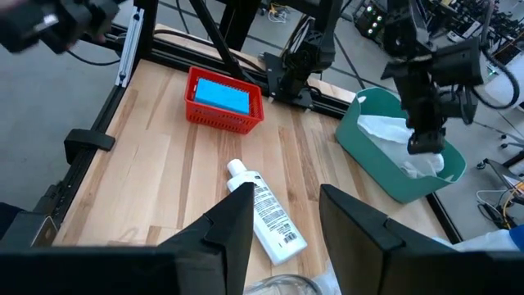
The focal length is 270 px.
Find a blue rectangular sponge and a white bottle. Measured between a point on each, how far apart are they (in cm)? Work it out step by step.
Blue rectangular sponge: at (217, 95), depth ≈ 50.2 cm
White bottle: at (281, 238), depth ≈ 38.5 cm
Offset in the image plane ≈ 25.7 cm
Depth offset = 50.2 − 38.5 = 11.7 cm
Distance = √(offset in the image plane² + depth offset²) = √(25.7² + 11.7²) = 28.2 cm
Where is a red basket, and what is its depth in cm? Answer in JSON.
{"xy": [202, 114], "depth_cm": 49.7}
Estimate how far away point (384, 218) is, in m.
0.073
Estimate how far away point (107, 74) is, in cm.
171.3
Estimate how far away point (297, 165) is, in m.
0.559
